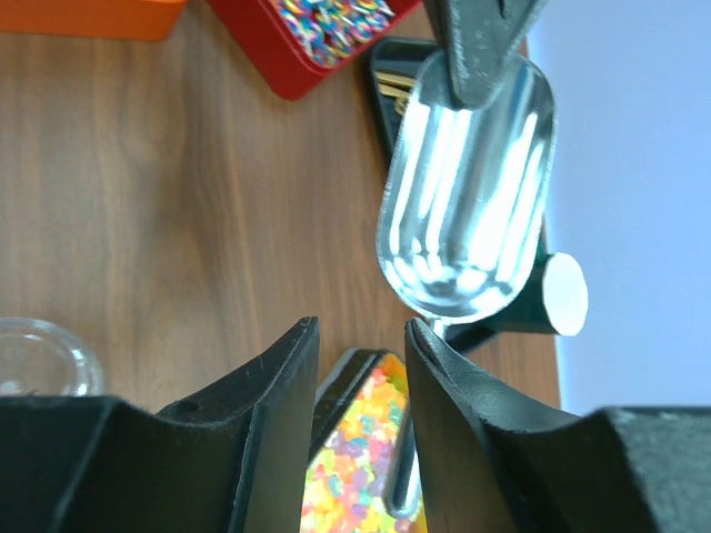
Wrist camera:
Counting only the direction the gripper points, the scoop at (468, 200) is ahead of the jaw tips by 4.7 centimeters.
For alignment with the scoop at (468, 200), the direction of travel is right.
